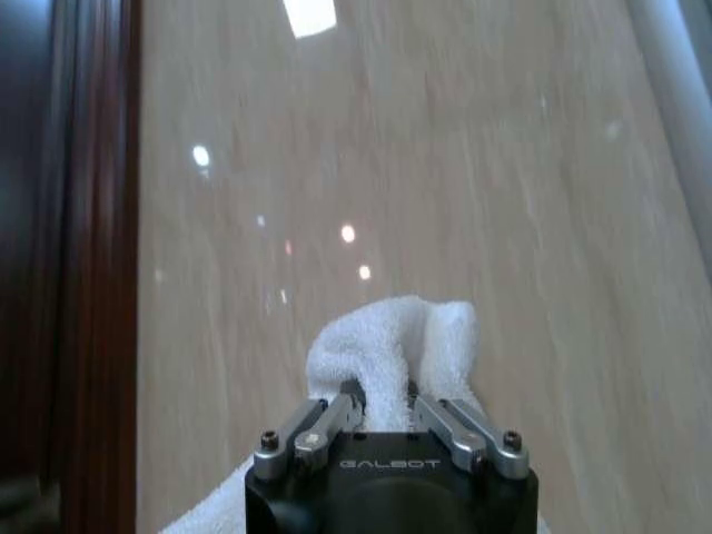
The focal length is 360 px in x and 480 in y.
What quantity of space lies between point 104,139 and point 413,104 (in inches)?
12.90

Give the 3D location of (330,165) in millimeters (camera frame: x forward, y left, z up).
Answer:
(363, 30, 82)

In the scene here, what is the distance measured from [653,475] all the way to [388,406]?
0.253 metres

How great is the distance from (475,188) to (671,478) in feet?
0.778

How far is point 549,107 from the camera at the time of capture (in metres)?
0.352

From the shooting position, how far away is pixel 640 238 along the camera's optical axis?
0.320 metres

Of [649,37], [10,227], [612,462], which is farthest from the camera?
[10,227]

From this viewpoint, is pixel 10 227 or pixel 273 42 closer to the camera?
pixel 273 42

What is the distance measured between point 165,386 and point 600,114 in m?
0.461

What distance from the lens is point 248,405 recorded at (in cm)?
32.5

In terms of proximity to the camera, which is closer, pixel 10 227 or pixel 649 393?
pixel 649 393

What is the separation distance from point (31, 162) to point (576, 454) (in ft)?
2.428

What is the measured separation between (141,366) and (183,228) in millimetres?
108

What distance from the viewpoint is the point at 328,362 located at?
21.2 cm

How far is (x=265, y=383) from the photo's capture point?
1.074 ft

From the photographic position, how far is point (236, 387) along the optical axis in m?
0.329

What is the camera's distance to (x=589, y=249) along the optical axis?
32.3 centimetres

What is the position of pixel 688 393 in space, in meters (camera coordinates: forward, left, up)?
(0.294, -0.270, -0.075)

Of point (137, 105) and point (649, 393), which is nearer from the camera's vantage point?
point (649, 393)

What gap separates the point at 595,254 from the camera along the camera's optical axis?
32.1cm

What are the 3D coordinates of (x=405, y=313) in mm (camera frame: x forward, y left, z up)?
(216, -27, -18)

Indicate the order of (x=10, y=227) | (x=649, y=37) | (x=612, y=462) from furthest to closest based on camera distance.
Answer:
(x=10, y=227) > (x=649, y=37) > (x=612, y=462)

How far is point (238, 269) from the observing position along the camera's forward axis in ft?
1.151
